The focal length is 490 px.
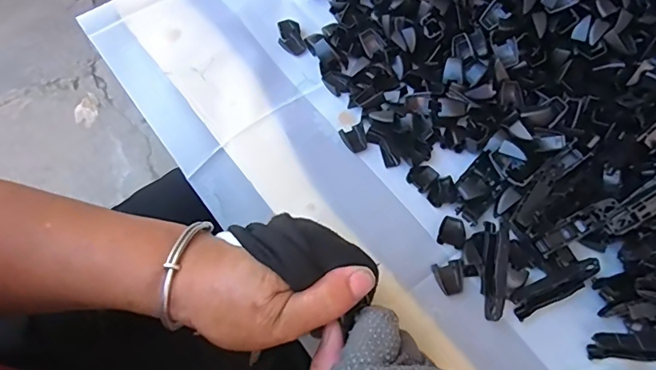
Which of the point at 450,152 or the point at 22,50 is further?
the point at 22,50

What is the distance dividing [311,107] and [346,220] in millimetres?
103

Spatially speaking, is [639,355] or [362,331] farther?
[639,355]

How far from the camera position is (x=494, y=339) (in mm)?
325

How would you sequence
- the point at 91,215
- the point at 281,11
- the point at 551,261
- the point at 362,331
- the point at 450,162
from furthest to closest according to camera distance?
the point at 281,11 > the point at 450,162 > the point at 551,261 > the point at 91,215 > the point at 362,331

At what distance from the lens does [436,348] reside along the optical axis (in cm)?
32.3

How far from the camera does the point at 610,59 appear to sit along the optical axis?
352mm

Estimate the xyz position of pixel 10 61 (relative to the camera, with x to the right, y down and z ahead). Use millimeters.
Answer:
(-650, -256, 995)

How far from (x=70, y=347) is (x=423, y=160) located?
30.2cm

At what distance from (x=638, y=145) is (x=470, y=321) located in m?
0.180

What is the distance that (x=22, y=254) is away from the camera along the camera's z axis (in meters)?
0.270

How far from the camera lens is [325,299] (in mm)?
259

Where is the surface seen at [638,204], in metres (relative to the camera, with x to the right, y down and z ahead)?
(0.208, 0.012, 0.321)

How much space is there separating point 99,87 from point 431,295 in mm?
877

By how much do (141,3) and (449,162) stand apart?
0.337 m

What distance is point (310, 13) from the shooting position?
463mm

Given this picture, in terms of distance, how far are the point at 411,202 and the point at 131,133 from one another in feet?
2.413

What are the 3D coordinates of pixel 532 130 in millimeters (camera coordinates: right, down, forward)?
(158, -42, 366)

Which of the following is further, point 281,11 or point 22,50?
point 22,50

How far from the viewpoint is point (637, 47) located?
0.346 m

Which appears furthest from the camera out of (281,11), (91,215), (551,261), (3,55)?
(3,55)

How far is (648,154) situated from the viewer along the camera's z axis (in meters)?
0.346

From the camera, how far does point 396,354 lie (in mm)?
250
